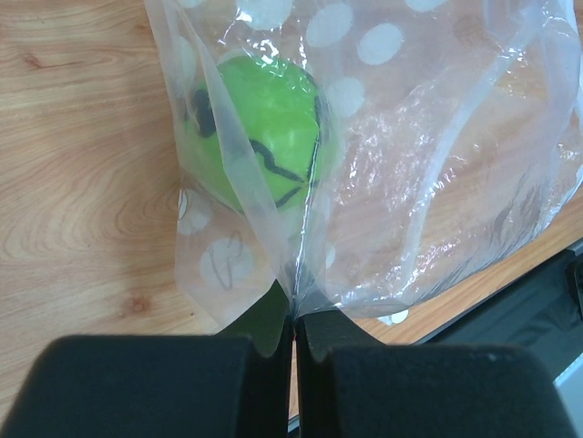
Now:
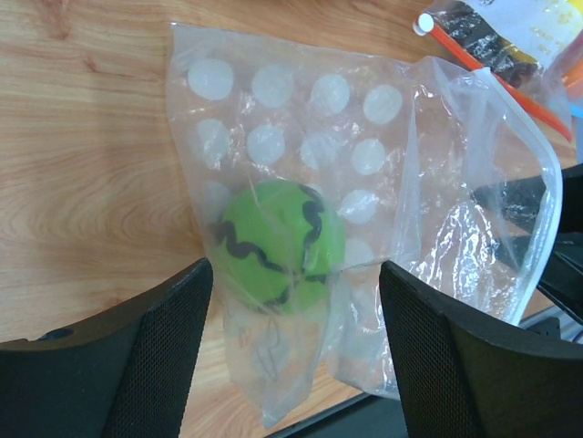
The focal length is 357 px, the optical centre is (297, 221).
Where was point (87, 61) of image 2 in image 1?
[29, 58]
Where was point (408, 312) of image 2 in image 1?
on the gripper
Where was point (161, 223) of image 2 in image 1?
[157, 212]
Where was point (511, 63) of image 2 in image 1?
out of view
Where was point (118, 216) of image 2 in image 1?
[111, 216]
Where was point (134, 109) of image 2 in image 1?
[95, 98]
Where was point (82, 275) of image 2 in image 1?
[90, 283]
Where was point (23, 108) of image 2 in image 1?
out of view
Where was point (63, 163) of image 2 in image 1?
[37, 176]
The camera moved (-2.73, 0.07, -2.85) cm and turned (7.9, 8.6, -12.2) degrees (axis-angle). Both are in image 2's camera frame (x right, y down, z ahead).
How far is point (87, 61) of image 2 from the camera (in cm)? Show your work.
Match in image 1: (29, 58)
Lens distortion: small
Without the rotation = (29, 58) rotated by (-7.9, -8.6, 12.2) degrees = (-3, 38)
Disparity in x = -3 − 87 = -90 px
Pixels from centre = -3 − 297 = -300 px
Depth = (focal length × move right − pixels from centre × move ahead) ÷ disparity = (357 × (-2.73) − (-300) × (-2.85)) ÷ (-90) = (-974.61 − 855) ÷ (-90) = -1829.61 ÷ (-90) = 20.3 cm
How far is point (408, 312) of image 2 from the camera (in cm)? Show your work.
Match in image 1: it moves with the camera, so can't triangulate
Depth by eye ≈ 11.3 cm
